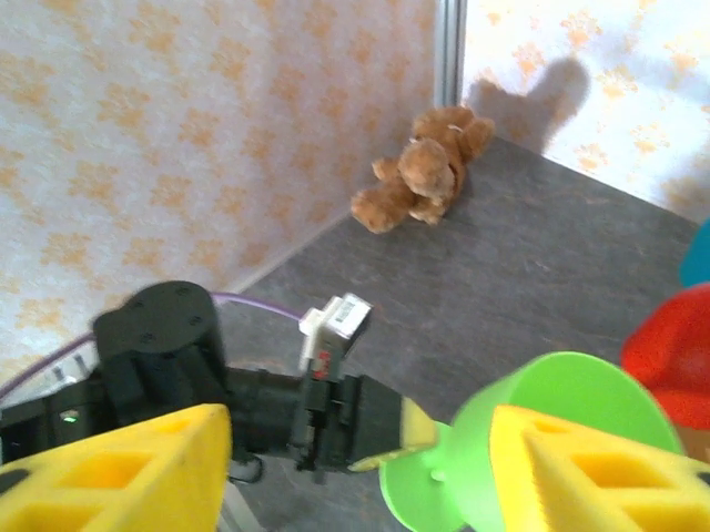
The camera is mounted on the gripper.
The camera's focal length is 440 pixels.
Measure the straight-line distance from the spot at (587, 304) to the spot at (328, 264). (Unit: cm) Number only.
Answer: 36.6
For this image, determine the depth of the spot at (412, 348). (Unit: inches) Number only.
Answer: 22.0
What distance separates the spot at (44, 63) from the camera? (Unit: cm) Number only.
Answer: 42.3
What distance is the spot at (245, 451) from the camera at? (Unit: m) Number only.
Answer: 0.289
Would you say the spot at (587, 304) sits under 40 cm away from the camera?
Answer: No
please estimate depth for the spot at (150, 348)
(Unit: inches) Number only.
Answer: 9.2
